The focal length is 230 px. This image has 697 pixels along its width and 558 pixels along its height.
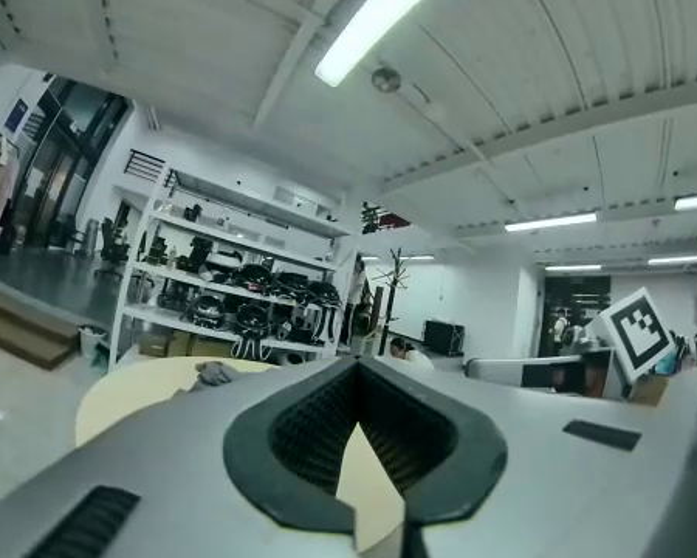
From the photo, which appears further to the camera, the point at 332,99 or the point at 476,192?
the point at 476,192

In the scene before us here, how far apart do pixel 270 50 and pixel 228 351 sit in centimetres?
265.8

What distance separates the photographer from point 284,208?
2076 mm

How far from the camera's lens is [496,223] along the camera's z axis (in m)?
3.660

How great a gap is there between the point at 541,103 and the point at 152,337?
159.16 inches

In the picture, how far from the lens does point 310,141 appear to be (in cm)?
258.5

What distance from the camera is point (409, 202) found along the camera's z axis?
361.3 centimetres

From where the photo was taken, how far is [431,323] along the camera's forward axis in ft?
17.244

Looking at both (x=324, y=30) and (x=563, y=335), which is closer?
(x=324, y=30)

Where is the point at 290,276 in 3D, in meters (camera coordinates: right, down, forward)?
(-0.568, -0.017, 2.256)

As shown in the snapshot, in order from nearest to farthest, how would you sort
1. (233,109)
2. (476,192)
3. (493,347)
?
(233,109), (476,192), (493,347)

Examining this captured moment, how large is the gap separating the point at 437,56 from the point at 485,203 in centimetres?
246.7

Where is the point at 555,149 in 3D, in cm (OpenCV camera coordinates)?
(206.9, -121.5, 162.5)

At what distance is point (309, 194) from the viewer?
7.945 meters

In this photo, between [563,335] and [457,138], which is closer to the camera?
[457,138]

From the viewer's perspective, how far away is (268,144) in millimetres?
2434

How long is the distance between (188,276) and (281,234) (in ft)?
21.039

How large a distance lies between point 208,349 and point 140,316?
0.651 m

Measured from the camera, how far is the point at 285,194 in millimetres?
7654

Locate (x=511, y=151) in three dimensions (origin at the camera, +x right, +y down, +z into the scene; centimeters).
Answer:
(151.9, -113.7, 168.1)

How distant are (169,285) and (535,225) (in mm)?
6678

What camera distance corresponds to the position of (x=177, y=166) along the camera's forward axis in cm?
154.6

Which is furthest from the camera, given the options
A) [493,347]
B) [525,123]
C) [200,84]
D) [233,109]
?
[493,347]
